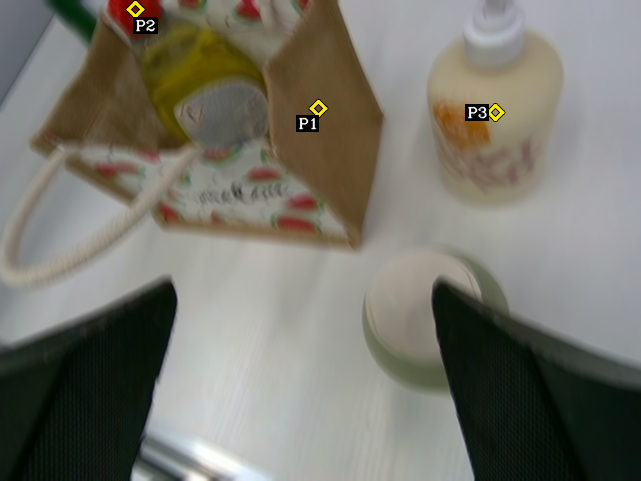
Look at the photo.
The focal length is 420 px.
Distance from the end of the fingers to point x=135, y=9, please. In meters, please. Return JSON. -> {"answer_m": 0.221}
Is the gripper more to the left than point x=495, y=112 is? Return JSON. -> {"answer": true}
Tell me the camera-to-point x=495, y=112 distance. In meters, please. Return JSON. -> {"answer_m": 0.230}
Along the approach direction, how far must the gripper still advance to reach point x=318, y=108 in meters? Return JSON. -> {"answer_m": 0.179}
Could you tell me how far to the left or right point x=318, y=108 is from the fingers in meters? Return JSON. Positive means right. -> {"right_m": 0.008}
